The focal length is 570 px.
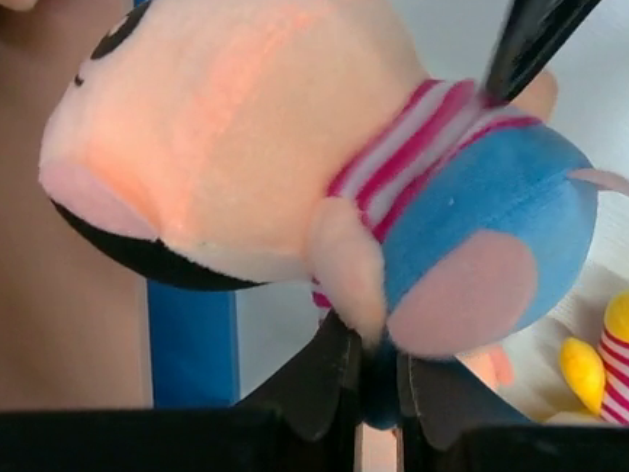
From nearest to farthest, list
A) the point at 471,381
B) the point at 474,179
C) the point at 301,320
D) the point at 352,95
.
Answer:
1. the point at 471,381
2. the point at 474,179
3. the point at 352,95
4. the point at 301,320

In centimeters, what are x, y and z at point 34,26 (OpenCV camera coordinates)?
(-15.3, -11.5, 32.7)

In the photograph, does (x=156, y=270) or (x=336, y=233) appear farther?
(x=156, y=270)

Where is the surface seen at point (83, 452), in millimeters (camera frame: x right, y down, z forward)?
(-13, 13, 35)

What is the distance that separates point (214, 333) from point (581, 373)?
269 mm

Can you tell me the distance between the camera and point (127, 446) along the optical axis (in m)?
0.035

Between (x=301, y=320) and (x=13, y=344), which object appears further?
(x=301, y=320)

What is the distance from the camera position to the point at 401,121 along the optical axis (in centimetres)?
13.6

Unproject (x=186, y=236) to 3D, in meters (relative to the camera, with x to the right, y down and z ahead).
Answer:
(-0.029, 0.000, 0.135)

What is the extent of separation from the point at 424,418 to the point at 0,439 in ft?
0.160

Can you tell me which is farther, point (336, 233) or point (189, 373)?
point (189, 373)

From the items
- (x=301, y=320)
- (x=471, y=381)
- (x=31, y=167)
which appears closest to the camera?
(x=471, y=381)

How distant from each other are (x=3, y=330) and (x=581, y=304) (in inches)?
14.62

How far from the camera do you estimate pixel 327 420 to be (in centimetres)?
7.1

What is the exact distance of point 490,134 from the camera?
4.89 inches

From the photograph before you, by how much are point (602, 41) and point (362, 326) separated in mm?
369

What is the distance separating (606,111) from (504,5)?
0.106 meters

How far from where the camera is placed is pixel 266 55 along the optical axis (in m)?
0.133

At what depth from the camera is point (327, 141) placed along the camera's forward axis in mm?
136

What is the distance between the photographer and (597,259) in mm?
387

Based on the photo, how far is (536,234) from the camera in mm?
110

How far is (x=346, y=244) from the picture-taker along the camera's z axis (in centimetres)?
12.3

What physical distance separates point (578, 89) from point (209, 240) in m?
0.347
